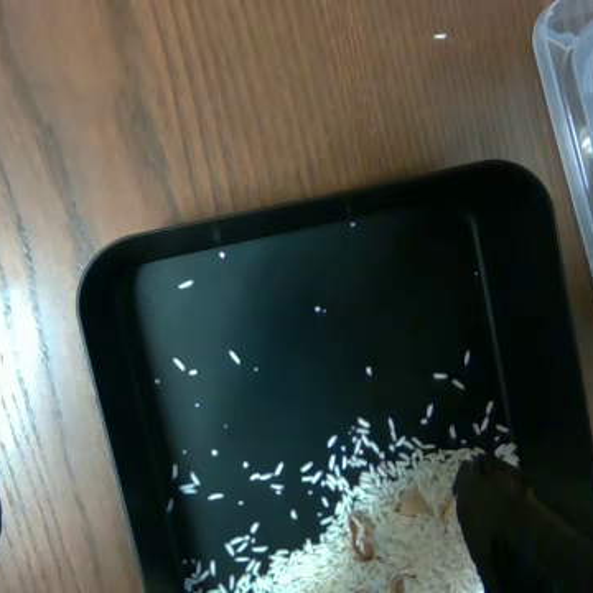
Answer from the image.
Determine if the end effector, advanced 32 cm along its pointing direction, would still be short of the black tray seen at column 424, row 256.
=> No
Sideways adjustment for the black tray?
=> 9.2 cm right, roughly.
